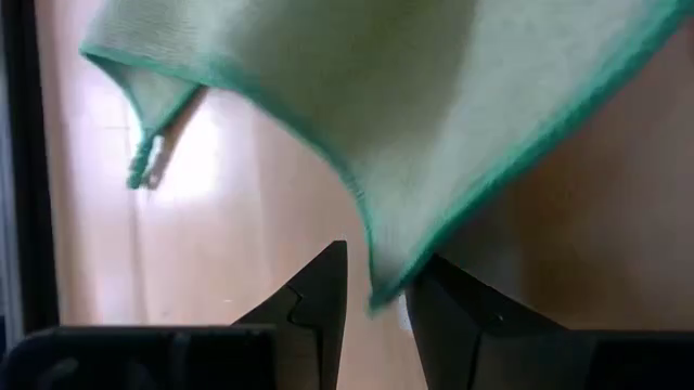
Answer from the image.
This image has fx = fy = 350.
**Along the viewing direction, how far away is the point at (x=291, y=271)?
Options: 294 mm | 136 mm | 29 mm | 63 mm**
136 mm

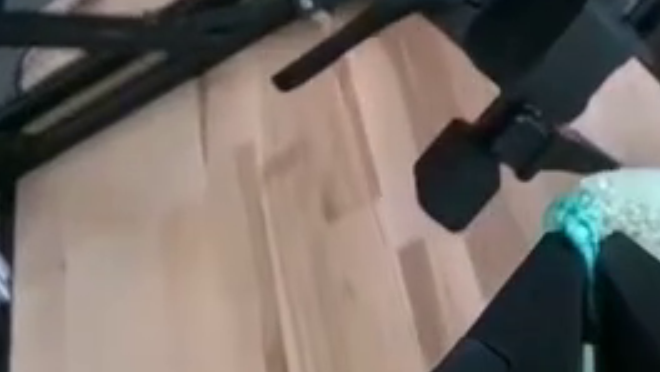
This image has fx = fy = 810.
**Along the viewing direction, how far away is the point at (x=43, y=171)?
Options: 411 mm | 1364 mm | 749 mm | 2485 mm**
749 mm

